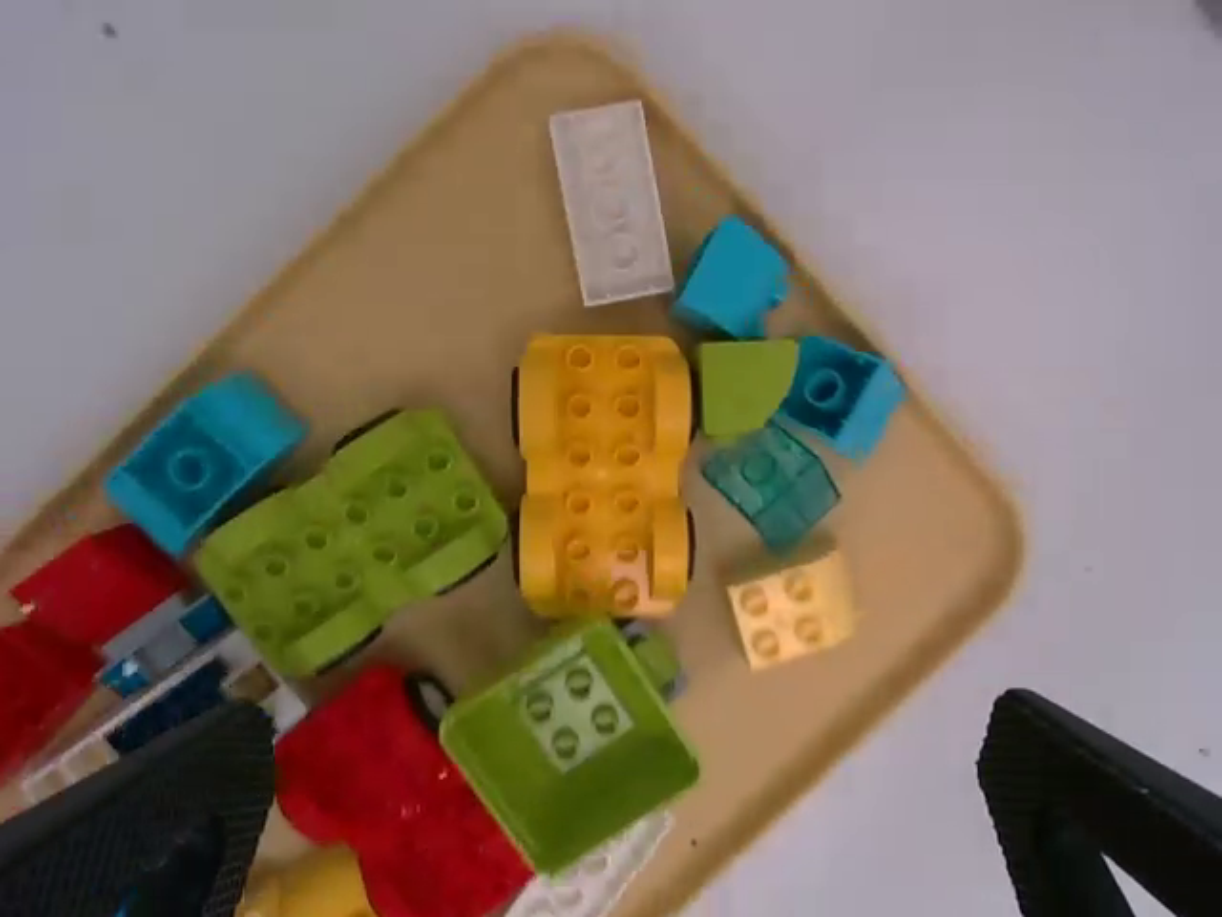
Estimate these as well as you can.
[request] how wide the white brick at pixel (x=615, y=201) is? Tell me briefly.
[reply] Approximately 3.3cm.
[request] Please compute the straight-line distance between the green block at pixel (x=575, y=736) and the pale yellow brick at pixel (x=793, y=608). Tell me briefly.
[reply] approx 8.9cm
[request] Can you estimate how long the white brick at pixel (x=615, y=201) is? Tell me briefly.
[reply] 6.7cm.
